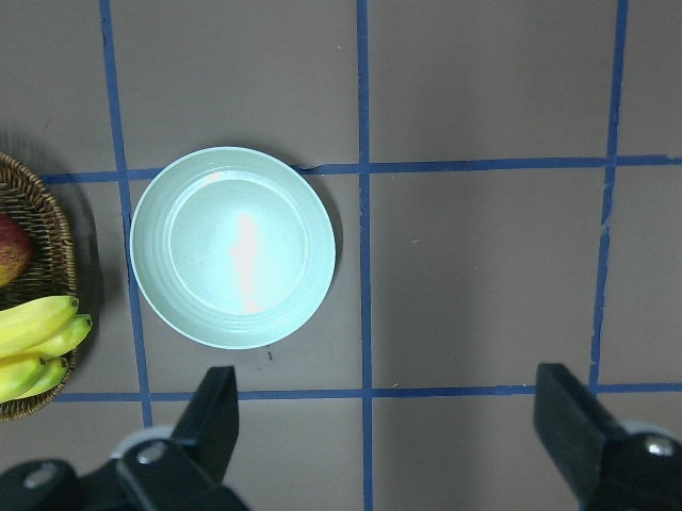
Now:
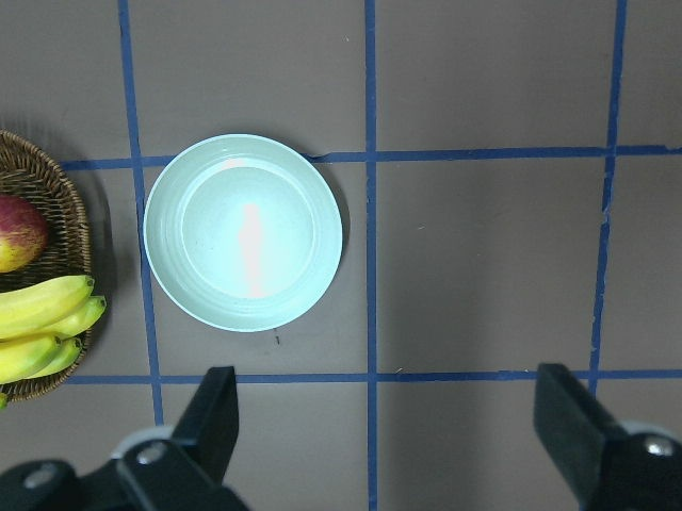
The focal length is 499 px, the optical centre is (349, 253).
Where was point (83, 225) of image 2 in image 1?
[67, 241]
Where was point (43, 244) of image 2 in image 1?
[26, 261]
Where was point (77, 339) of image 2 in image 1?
[62, 358]
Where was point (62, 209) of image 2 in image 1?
[46, 224]
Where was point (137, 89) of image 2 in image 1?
[122, 100]
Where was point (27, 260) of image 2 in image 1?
[9, 278]
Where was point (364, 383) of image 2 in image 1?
[359, 399]
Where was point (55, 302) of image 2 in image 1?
[39, 324]
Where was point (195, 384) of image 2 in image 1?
[186, 402]
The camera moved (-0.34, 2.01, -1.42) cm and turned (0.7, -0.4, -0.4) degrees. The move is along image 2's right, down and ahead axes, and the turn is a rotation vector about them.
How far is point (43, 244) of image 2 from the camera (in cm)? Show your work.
Same point in image 1: (26, 261)
Lens distortion: small
Corrected for the turn = (26, 261) rotated by (-0.7, 0.4, 0.4) degrees = (31, 265)
Shift in y = 265 - 244 = 21 px
Pixels from centre = 265 - 253 = 12 px
Depth = (focal length · move down - pixels from centre · move ahead) / shift = (499 · 2.01 - 12 · (-1.42)) / 21 = (1002.99 - (-17.04)) / 21 = 1020.03 / 21 = 48.6 cm
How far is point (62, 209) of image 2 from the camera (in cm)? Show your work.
Same point in image 1: (46, 224)
Lens distortion: small
Corrected for the turn = (46, 224) rotated by (-0.7, 0.4, 0.4) degrees = (51, 228)
Shift in y = 228 - 209 = 19 px
Pixels from centre = 228 - 253 = -25 px
Depth = (focal length · move down - pixels from centre · move ahead) / shift = (499 · 2.01 - (-25) · (-1.42)) / 19 = (1002.99 - 35.5) / 19 = 967.49 / 19 = 50.9 cm
